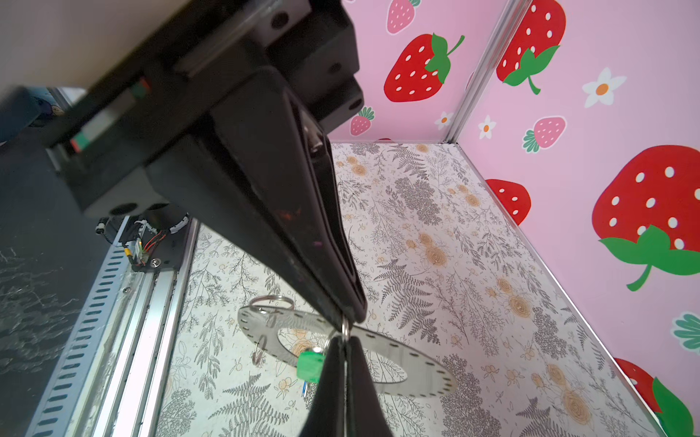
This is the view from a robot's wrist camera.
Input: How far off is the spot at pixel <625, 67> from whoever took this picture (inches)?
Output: 16.7
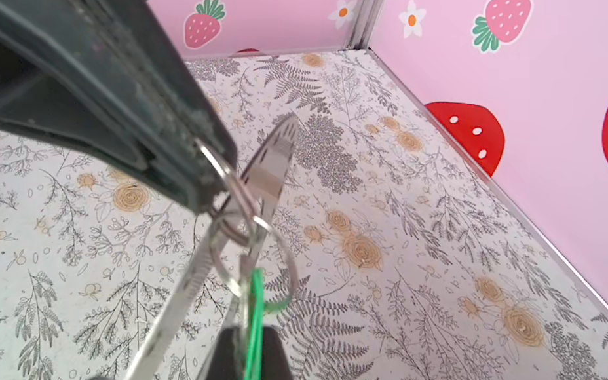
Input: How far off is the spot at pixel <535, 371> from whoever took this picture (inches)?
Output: 19.4
